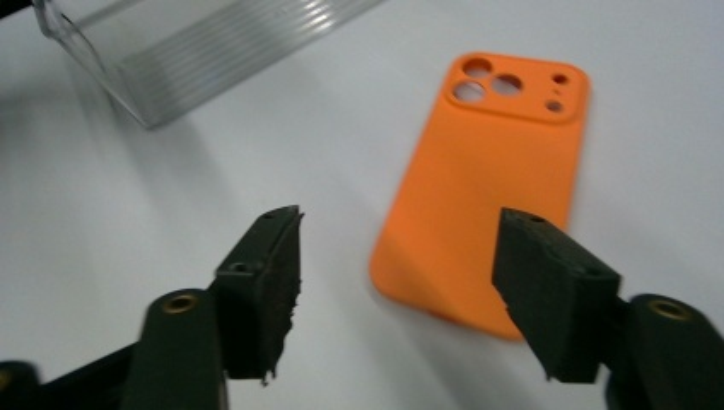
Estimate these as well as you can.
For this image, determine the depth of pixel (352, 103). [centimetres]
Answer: ~23.0 cm
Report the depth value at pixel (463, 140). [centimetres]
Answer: ~18.9 cm
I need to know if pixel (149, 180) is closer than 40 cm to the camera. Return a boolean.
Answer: true
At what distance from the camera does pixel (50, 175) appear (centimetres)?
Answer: ~25.0 cm
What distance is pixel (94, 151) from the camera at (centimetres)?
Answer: ~25.3 cm
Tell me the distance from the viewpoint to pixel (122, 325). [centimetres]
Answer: ~18.5 cm
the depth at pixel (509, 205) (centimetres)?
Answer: ~16.7 cm
